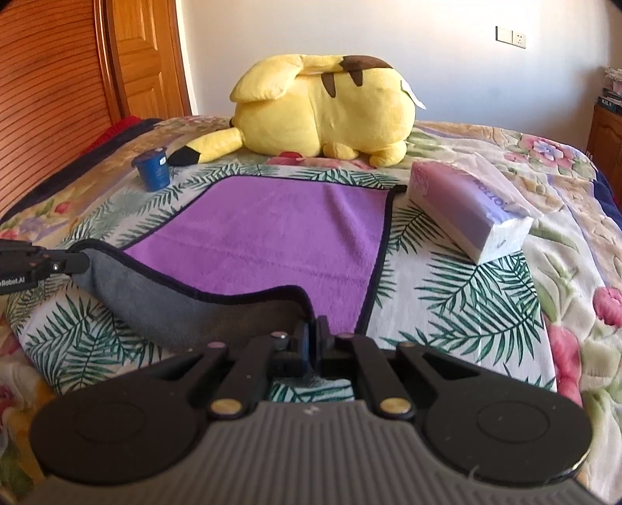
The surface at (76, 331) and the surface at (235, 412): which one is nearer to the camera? The surface at (235, 412).
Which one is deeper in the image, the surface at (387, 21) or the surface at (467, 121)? The surface at (467, 121).
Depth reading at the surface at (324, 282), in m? ~0.259 meters.
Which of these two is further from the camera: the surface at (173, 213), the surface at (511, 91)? The surface at (511, 91).
